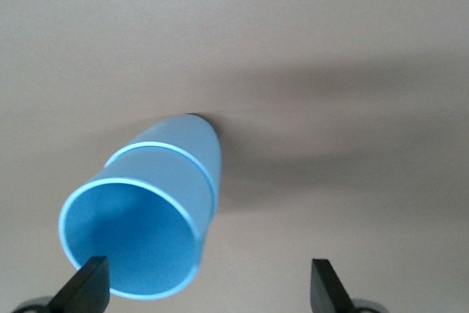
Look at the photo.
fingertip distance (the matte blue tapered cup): 5.3 centimeters
